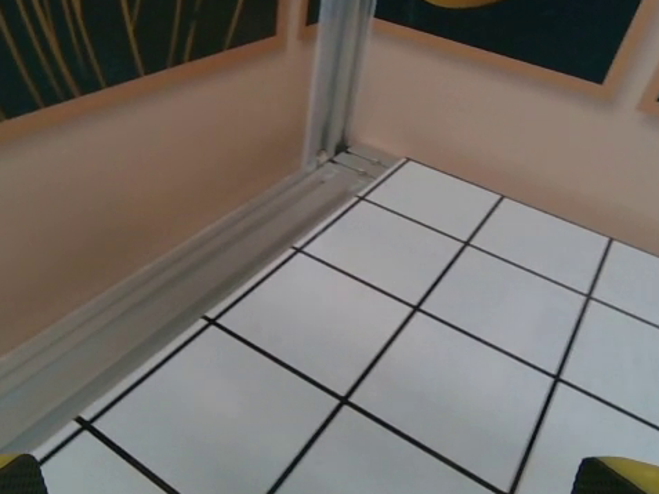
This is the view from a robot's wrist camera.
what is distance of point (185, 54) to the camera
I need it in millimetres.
393 mm or so.

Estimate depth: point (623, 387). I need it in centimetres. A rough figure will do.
About 35 cm.

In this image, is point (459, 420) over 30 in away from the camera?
no

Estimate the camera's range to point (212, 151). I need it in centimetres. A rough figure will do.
The camera is 46 cm from point (212, 151).

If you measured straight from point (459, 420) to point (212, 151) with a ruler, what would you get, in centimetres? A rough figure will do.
It's about 29 cm.

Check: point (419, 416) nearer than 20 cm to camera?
no

